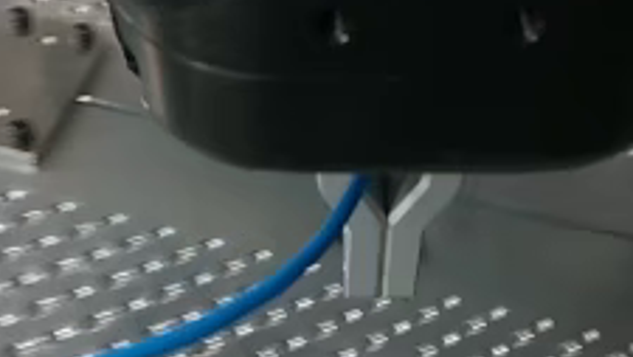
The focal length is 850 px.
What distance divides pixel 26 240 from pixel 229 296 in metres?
0.079

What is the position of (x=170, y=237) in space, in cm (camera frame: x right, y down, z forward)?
(-5.8, 2.4, 33.9)

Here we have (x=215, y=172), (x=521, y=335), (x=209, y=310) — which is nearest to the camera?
(x=209, y=310)

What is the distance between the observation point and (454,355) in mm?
325

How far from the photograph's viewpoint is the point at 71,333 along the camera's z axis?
297 millimetres

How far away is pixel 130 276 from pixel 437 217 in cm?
14.1

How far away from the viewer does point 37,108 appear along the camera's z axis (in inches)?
14.73

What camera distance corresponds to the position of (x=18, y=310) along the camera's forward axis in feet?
0.975

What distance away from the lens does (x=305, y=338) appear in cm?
31.5

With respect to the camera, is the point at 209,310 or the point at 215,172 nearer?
the point at 209,310

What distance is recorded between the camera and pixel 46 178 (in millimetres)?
349

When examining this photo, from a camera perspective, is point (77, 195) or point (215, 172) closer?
point (77, 195)

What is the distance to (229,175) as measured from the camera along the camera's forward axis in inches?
14.77

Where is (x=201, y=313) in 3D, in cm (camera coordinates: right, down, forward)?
(-4.3, 5.0, 31.4)

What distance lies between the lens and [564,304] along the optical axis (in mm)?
360

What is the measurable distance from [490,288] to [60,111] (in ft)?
0.660

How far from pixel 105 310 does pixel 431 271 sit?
135 millimetres

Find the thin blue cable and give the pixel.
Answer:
(136,352)
